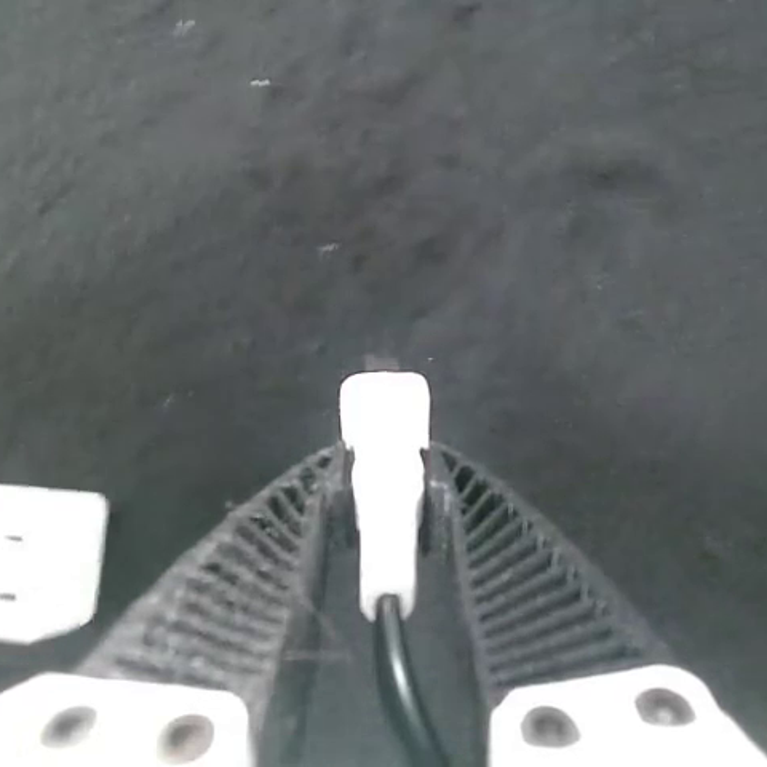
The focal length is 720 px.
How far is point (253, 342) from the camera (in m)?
0.176
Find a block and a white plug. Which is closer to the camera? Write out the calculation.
Block: at (7, 560), depth ≈ 16.9 cm
White plug: at (384, 432), depth ≈ 12.5 cm
Compare the depths: 12.5 < 16.9
Answer: white plug
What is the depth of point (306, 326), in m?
0.176
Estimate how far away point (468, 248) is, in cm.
17.6
